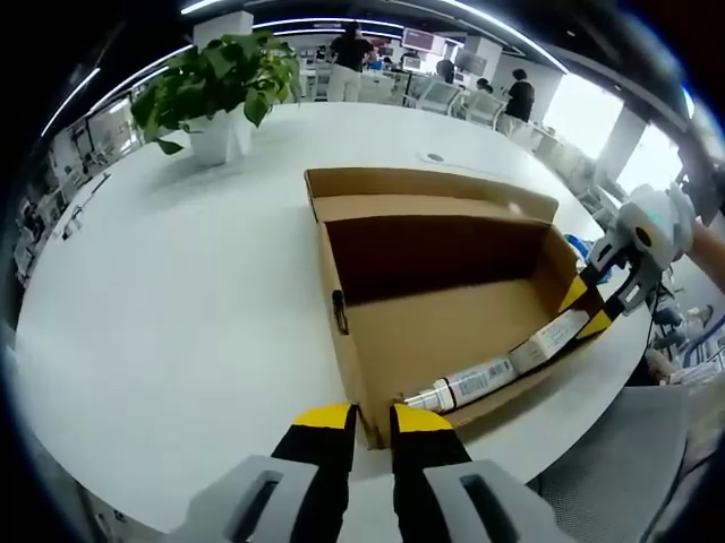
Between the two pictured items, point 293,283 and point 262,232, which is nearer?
point 293,283

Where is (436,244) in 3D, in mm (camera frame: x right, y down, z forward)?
(57, -46, 209)

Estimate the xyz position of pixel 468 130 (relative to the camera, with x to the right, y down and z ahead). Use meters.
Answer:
(0.377, -0.659, 0.727)

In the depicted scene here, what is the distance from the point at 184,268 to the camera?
23.0 centimetres

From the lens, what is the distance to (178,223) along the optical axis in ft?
0.881

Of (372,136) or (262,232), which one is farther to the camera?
(372,136)

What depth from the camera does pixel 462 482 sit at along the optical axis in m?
0.050

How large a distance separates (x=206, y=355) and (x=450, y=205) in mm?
357

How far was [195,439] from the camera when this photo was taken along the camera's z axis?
0.138 metres

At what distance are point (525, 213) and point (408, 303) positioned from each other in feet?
0.750

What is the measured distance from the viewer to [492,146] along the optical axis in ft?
2.185

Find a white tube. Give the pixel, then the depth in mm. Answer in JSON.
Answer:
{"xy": [460, 385], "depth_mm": 175}

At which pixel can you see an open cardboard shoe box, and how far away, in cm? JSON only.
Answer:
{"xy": [432, 244], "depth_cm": 20.8}

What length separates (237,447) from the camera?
14.6cm

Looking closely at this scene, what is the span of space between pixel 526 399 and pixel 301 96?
3.416m

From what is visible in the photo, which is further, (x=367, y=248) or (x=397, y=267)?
(x=397, y=267)

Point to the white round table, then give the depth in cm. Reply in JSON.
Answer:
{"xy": [169, 316], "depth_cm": 19.4}

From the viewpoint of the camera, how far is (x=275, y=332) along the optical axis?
210 mm

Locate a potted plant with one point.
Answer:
[215,85]

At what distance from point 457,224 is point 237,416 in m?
0.257

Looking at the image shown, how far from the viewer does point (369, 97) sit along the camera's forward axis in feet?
6.769

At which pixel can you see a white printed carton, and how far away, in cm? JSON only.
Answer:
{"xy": [549, 337], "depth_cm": 17.0}
